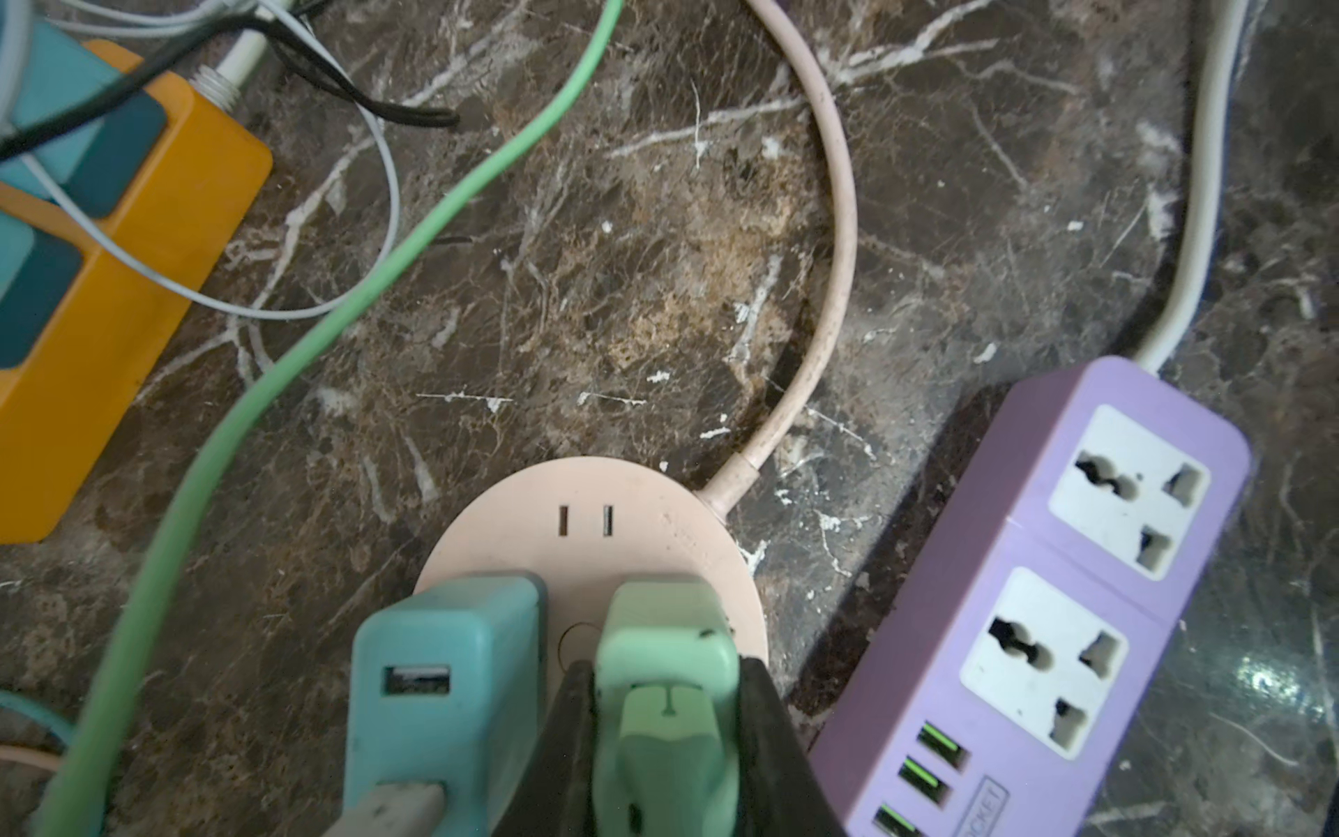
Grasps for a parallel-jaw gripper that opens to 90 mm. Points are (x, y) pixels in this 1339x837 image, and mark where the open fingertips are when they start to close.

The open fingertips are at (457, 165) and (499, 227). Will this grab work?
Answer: Yes

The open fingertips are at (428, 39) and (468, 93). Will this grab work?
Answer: No

